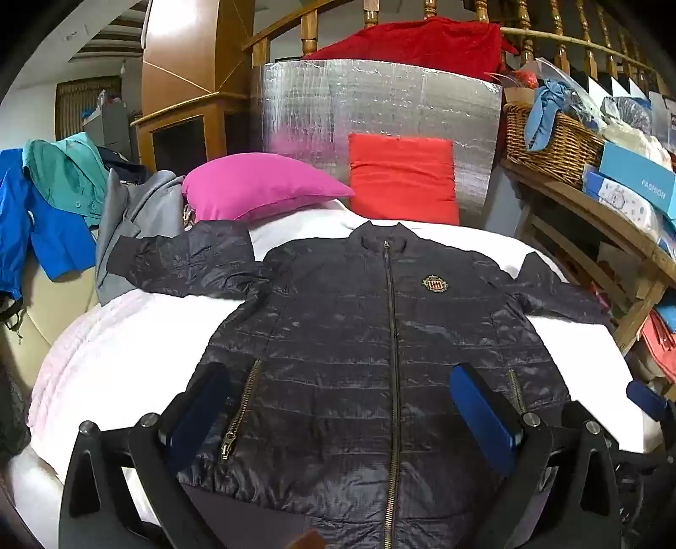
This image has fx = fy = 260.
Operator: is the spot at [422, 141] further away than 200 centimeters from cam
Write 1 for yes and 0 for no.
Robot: 0
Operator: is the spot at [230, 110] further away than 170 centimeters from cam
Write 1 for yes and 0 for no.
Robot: 0
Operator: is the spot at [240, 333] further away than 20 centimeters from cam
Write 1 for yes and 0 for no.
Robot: 1
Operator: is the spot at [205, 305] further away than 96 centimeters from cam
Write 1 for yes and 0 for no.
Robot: 0
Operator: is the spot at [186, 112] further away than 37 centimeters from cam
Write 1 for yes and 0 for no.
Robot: 1
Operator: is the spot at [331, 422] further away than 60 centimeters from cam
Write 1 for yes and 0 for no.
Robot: 0
